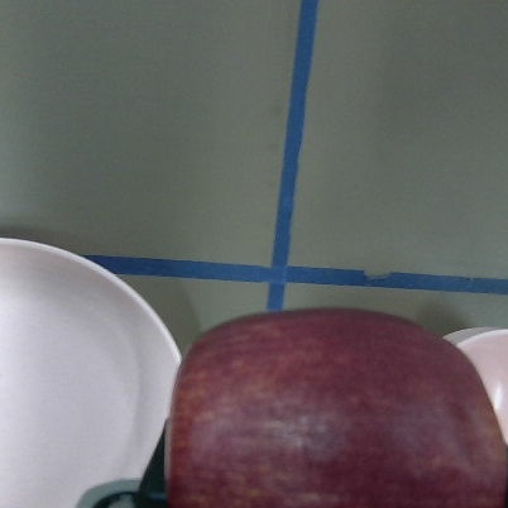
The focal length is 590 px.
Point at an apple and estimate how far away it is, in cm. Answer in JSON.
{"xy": [339, 461], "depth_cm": 10.6}
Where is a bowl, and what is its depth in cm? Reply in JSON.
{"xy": [22, 378], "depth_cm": 32.8}
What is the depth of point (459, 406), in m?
0.117
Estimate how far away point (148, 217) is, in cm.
32.8
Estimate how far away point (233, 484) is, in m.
0.108
